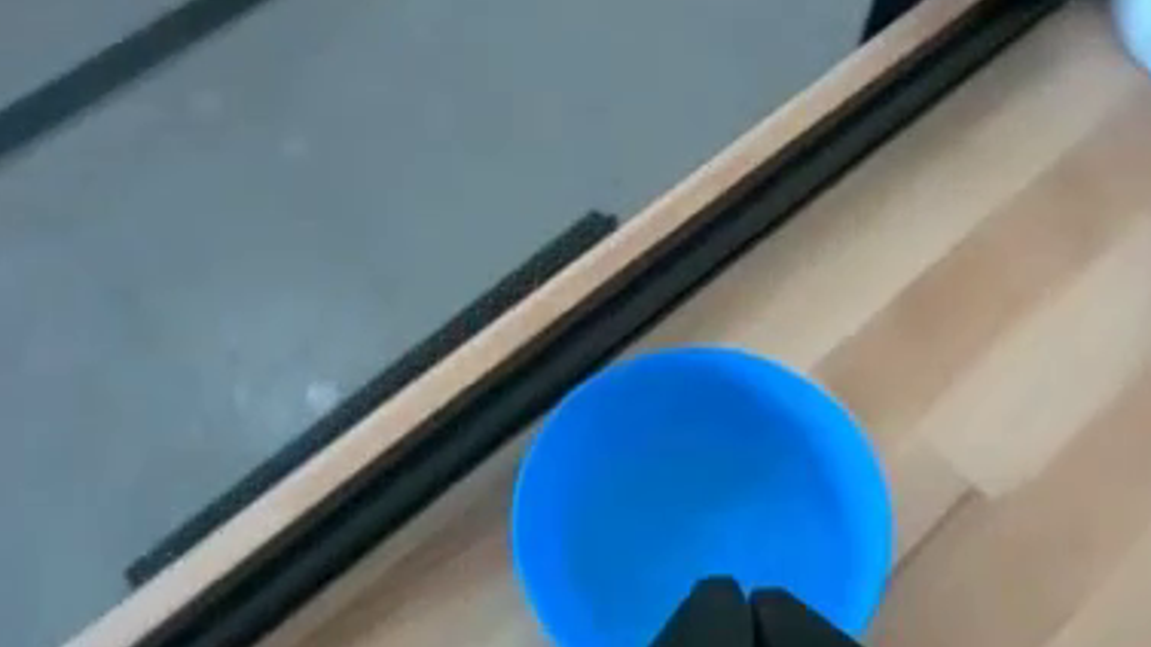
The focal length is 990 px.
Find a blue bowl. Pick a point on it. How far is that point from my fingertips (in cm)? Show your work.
Where the fingertips would meet: at (759, 628), depth ≈ 11.0 cm
Blue bowl: at (703, 474), depth ≈ 35.6 cm
Forward = object depth - fingertip depth = 35.6 - 11.0 = 24.6 cm
Right of the fingertips ≈ 0.3 cm
Down from the fingertips ≈ -1.2 cm
Total distance = √(forward² + right² + down²) = √(24.6² + 0.3² + (-1.2)²) = 24.6 cm
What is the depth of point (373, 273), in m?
1.316
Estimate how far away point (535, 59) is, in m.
1.457
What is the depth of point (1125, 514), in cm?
36.8
